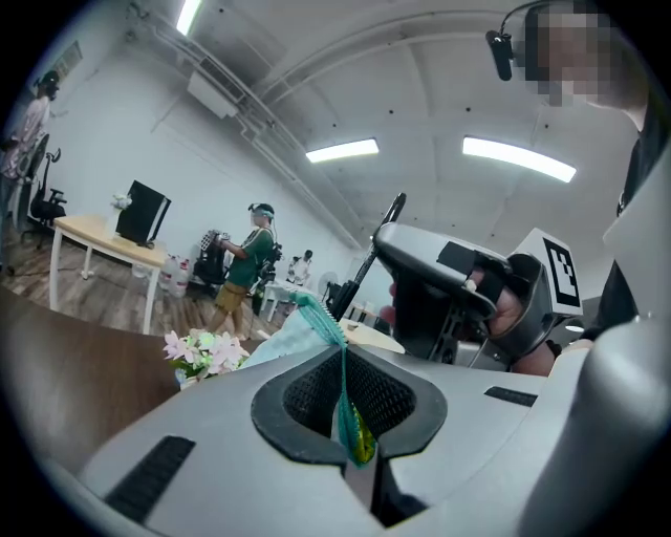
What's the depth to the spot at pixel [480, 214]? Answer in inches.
That's 109.9 inches.
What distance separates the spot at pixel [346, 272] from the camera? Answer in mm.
Somewhere near 6340 millimeters.
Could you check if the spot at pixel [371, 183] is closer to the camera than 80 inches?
no
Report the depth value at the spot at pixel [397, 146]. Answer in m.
2.292 meters.
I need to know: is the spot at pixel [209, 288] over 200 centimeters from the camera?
yes
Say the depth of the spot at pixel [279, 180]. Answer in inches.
It's about 124.2 inches away.
